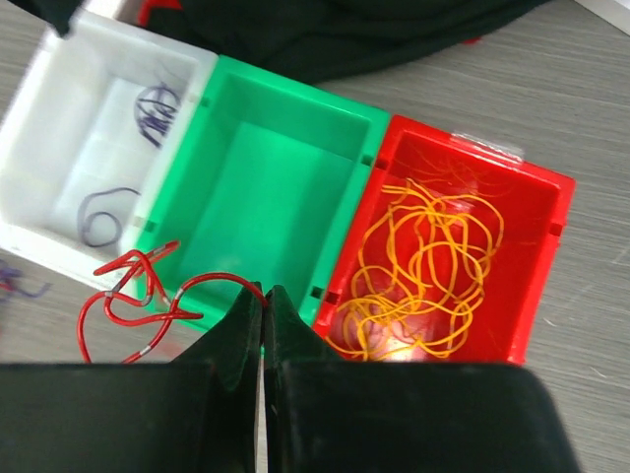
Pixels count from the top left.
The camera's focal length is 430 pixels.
- depth of the red bin @ x=469, y=148: 27.5 cm
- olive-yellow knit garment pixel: not visible
